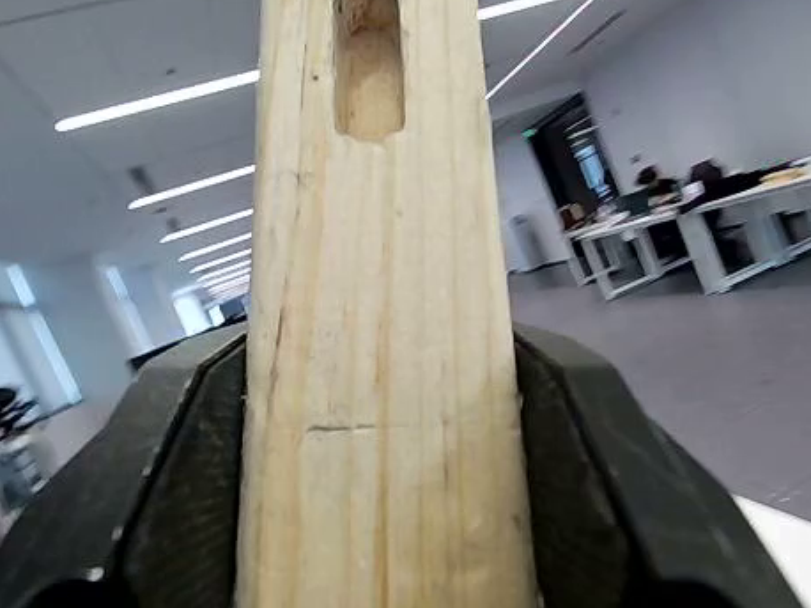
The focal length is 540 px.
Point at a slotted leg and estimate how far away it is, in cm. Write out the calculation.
Pixel: (376, 199)
Opposite edges: (252, 271), (505, 271)
Size in pixels = 505 - 252 = 253 px
Real size ~ 3.9 cm
Distance from the camera = focal length * real size / size in pixels = 540 * 3.9 / 253 = 8.3 cm
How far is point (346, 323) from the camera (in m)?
0.077
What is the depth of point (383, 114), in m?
0.097
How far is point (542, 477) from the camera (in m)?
0.069
